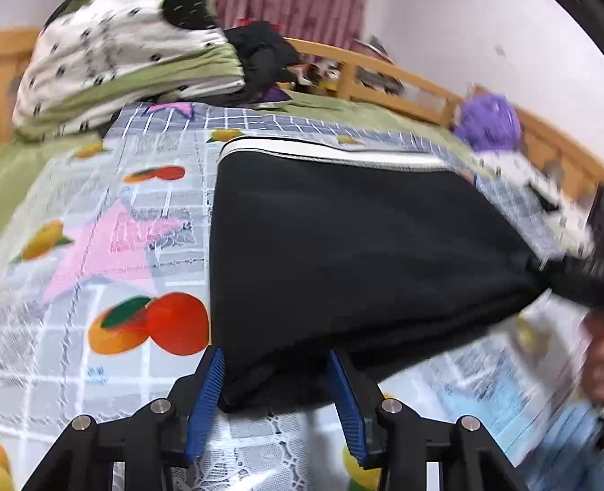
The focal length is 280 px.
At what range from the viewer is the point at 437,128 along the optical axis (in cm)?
125.6

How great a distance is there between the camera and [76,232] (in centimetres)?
20.8

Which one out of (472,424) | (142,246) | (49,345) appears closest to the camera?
(472,424)

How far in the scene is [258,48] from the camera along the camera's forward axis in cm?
68.7

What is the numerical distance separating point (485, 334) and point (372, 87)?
229.6 cm

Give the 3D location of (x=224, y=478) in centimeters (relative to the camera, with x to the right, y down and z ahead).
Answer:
(-3.5, 11.1, 9.4)

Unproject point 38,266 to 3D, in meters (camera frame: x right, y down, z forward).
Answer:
(-0.235, 0.008, 0.164)

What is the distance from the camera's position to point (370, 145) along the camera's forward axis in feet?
1.866

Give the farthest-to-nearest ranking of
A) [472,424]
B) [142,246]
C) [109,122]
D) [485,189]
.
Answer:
1. [485,189]
2. [109,122]
3. [142,246]
4. [472,424]

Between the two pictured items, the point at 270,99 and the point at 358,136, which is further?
the point at 270,99

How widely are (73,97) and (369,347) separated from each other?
768 mm

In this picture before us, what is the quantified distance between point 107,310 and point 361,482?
19.3 centimetres

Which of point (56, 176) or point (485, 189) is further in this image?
point (485, 189)

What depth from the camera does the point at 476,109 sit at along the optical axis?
43.51 inches

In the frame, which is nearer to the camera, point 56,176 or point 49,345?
point 49,345

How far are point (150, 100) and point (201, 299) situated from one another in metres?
0.574

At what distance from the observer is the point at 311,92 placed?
68.94 inches

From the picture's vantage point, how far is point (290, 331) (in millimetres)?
125

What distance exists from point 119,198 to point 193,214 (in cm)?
10.3

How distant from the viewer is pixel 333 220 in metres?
0.199

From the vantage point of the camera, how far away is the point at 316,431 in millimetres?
125

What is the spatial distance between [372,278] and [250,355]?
0.084 meters

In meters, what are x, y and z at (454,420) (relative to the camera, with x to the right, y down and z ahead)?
(0.108, 0.113, 0.140)
